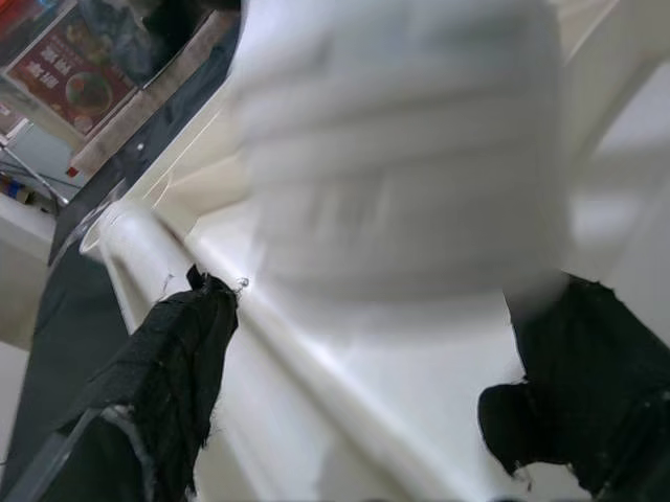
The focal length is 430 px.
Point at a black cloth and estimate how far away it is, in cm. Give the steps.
Position in the image: (573, 355)
Edge pixels: (573, 469), (584, 280)
Size in pixels = sqrt((584 - 573)^2 + (469 - 280)^2) = 189 px
Actual size ≈ 3.3 cm
Depth = focal length * actual size / size in pixels = 430 * 3.3 / 189 = 7.5 cm
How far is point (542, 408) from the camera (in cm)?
8.2
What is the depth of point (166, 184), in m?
0.34
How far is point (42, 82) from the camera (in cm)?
92.6
